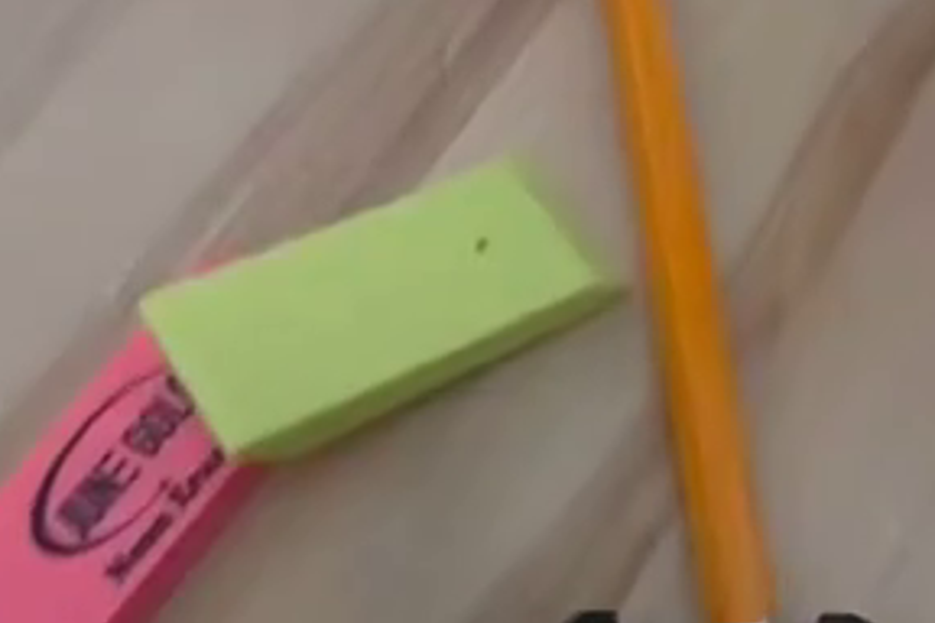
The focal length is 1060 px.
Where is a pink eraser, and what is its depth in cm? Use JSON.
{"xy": [56, 575], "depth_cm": 10.4}
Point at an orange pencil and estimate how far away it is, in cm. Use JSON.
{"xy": [689, 335], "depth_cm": 11.6}
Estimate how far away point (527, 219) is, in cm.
11.6
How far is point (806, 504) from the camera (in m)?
0.115
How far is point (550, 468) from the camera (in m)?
0.115
